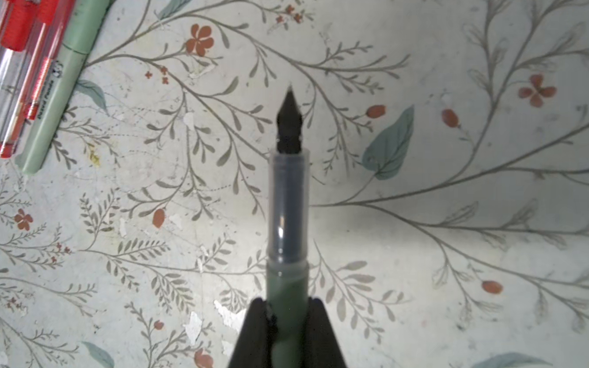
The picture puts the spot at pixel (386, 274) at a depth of 0.146 m.
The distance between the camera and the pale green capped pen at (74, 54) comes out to 0.156 m.
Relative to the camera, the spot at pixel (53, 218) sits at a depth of 0.188 m.
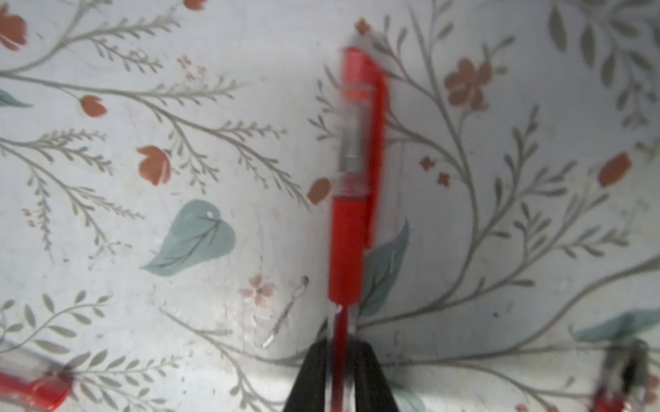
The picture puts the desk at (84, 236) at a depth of 0.099 m.
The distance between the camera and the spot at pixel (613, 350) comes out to 0.086 m.
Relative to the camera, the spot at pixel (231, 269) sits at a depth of 0.095 m.
